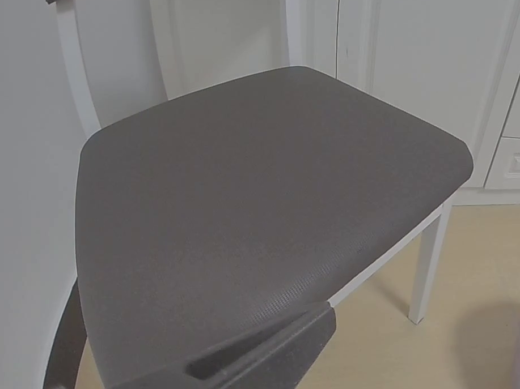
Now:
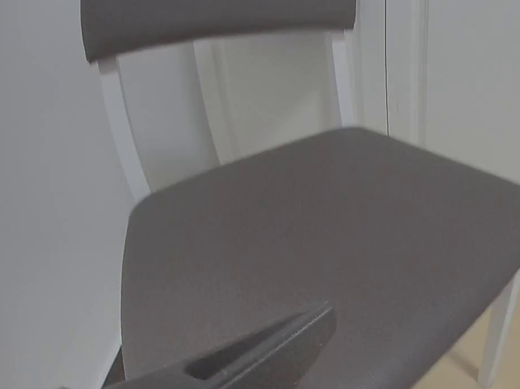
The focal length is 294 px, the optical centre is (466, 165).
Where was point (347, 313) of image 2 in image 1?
[274, 236]
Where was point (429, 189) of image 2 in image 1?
[362, 132]
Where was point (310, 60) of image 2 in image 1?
out of view
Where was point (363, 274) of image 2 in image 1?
[292, 203]
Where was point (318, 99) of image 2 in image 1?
[268, 37]
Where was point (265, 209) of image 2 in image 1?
[209, 143]
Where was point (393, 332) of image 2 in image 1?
[312, 253]
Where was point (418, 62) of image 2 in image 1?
[371, 7]
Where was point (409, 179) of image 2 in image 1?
[345, 121]
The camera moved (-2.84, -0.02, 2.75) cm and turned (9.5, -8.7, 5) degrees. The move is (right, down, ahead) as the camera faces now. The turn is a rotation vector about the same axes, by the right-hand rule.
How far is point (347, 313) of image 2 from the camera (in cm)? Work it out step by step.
Match in image 1: (274, 236)
Lens distortion: too large to triangulate
Estimated depth ≈ 16.9 cm
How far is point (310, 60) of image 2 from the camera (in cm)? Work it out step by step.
Match in image 1: out of view, so can't triangulate
Estimated depth ≈ 48.0 cm
